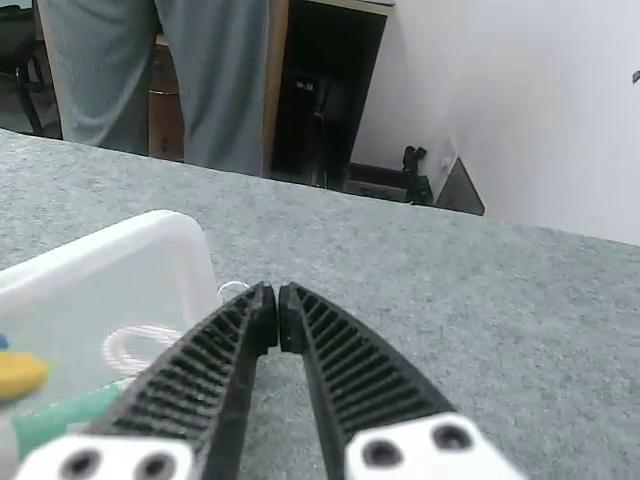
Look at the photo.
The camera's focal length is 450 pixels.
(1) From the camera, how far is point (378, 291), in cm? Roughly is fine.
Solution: It's roughly 38 centimeters from the lens.
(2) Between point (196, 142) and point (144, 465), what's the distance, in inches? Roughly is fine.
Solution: It's about 34 inches.
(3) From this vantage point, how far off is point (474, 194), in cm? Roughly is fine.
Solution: I'd say 125 centimeters.
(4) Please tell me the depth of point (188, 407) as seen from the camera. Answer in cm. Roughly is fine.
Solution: The camera is 9 centimeters from point (188, 407).
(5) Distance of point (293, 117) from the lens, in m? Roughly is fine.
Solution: It's 1.54 meters away.
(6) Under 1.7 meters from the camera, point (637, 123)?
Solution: yes
